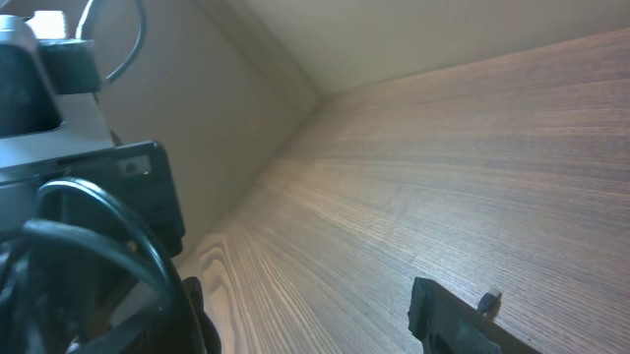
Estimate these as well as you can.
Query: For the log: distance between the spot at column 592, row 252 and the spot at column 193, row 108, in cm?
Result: They're about 93.4 cm apart.
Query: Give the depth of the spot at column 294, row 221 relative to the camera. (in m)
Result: Looks like 0.638 m.
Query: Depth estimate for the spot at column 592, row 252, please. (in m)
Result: 0.254 m, roughly.
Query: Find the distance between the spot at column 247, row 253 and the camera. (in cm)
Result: Roughly 69.4 cm.
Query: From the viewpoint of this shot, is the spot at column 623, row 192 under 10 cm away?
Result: No.
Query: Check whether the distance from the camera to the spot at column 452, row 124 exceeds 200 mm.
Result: Yes.
